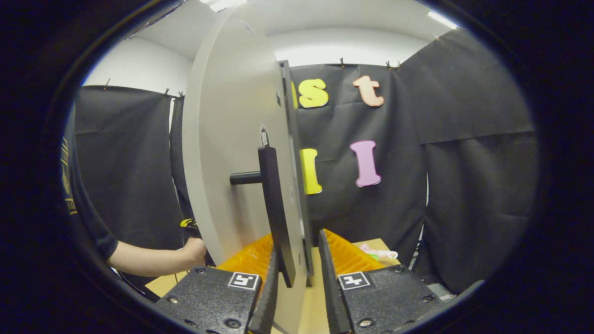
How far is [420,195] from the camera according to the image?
0.708 metres

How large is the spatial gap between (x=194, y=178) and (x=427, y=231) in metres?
1.115

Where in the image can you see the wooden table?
[312,306]

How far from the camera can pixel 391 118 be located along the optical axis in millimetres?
763

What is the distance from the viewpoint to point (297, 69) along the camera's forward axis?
2.976ft

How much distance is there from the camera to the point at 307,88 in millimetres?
890

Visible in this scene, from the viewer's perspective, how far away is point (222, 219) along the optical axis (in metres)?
0.109

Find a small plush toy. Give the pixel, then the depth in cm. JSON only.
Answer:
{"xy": [377, 253], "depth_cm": 49.1}

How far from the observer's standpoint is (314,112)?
0.871 meters

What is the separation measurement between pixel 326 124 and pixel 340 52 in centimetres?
70.1

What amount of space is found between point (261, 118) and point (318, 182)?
671 millimetres

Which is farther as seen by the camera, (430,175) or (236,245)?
(430,175)

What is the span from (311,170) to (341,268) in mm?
779

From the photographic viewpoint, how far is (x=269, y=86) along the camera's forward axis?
29.6 centimetres

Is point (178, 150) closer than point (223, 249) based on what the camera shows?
No

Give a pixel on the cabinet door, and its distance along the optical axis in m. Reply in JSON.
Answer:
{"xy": [227, 151], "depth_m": 0.132}

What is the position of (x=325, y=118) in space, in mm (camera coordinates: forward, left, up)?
(865, -163, 310)

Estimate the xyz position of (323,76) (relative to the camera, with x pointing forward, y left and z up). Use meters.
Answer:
(0.880, -0.171, 0.669)

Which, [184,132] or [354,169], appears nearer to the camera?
[184,132]

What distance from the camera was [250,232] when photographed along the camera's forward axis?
0.148 metres
